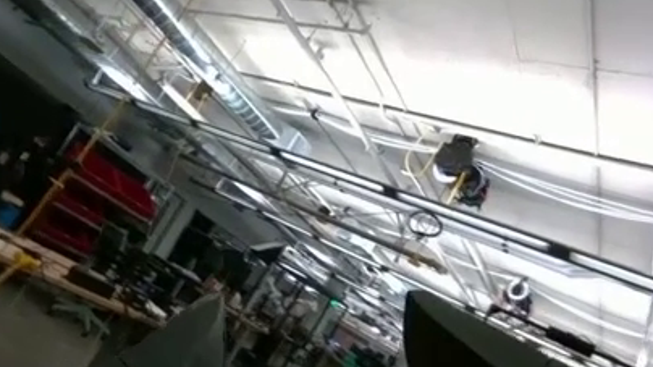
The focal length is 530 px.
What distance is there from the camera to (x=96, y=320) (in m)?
4.511

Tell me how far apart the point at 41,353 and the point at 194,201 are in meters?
2.553

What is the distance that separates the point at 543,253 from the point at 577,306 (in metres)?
2.109

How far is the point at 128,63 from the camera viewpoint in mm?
5067

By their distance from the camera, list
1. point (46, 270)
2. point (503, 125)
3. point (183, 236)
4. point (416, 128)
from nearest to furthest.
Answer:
1. point (46, 270)
2. point (503, 125)
3. point (416, 128)
4. point (183, 236)

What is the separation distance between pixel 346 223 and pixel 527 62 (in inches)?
112.89

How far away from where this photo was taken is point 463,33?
319.9 cm

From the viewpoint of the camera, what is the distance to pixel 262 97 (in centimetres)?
541.2

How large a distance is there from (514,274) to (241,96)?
3186 millimetres

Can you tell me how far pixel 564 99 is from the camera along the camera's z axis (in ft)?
10.807

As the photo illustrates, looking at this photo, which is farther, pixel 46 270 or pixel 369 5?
pixel 369 5

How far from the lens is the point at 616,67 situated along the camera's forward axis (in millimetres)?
2888

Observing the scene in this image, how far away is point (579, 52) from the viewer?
2.922 meters

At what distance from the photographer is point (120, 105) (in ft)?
17.363

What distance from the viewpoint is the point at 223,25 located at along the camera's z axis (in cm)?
452.8

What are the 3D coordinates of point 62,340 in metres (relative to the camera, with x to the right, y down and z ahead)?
(-2.080, 1.231, 3.759)

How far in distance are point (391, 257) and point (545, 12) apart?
3.288 meters

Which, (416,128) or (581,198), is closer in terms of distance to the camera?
(581,198)

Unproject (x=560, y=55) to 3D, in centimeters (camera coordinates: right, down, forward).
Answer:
(124.1, -68.0, 301.0)

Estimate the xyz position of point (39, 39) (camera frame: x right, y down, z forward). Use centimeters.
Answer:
(-277.1, -139.9, 476.6)

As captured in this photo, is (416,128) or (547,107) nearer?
(547,107)

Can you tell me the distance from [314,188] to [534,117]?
2.754m

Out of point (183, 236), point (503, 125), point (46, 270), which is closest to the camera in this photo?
point (46, 270)
